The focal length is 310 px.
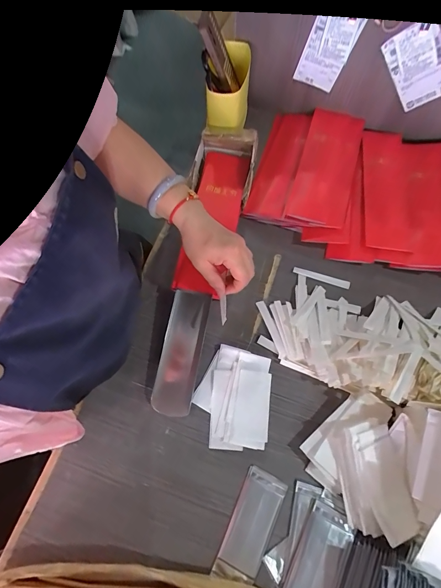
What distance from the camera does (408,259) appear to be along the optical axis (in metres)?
0.491

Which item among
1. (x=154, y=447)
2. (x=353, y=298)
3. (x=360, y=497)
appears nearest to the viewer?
(x=360, y=497)

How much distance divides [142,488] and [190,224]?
34.0 cm

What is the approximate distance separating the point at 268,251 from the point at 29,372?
1.274 ft

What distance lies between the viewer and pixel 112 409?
423mm

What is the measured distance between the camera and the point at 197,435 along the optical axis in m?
0.409

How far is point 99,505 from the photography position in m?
0.380

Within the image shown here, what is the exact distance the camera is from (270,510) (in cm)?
37.4

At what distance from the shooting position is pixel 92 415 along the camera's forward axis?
1.370ft

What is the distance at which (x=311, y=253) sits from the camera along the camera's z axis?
20.48 inches

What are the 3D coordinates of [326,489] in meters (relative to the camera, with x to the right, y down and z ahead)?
(0.131, 0.240, 0.378)

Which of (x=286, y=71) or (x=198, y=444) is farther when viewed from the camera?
(x=286, y=71)

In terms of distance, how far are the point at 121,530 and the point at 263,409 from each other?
224mm

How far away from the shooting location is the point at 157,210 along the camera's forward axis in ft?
1.381

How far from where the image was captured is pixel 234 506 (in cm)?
37.7

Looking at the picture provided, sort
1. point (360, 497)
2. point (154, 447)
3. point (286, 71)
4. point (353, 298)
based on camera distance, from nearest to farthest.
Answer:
point (360, 497)
point (154, 447)
point (353, 298)
point (286, 71)

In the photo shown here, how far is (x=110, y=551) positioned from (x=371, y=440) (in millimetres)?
336

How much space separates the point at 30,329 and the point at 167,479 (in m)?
0.267

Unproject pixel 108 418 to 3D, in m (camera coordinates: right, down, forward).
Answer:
(-0.153, 0.169, 0.418)

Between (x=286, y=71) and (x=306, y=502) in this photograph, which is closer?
(x=306, y=502)

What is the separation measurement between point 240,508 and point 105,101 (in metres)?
0.513

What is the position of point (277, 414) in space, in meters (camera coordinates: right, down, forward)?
(0.078, 0.164, 0.420)

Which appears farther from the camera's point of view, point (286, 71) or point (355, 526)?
point (286, 71)
